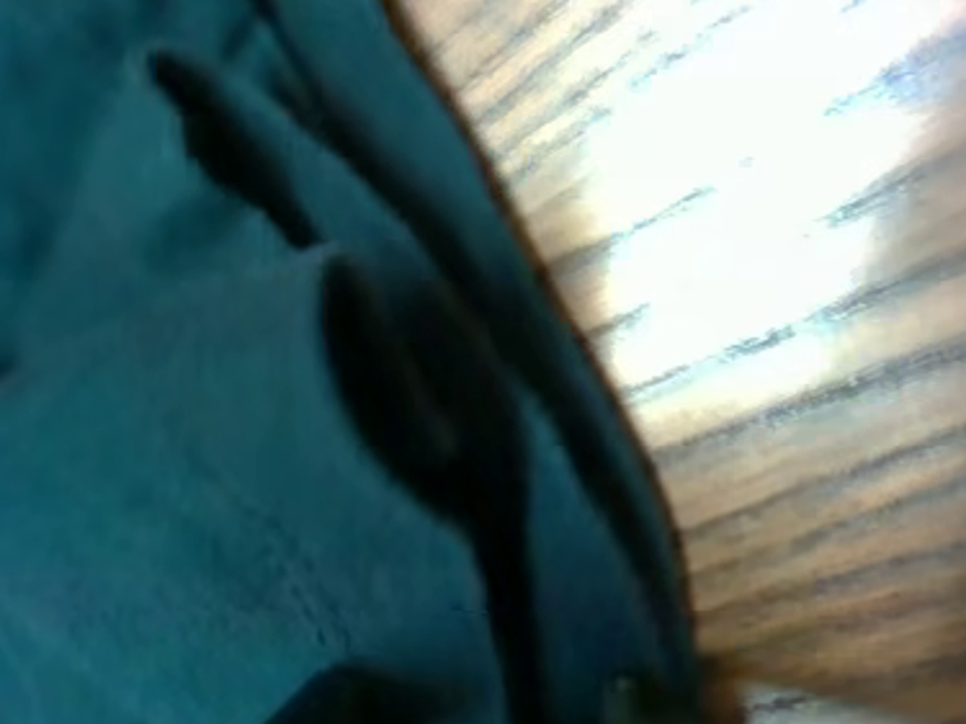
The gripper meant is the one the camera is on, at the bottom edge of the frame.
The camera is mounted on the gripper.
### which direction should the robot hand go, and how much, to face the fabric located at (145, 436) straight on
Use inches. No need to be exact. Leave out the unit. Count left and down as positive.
(2, -1)

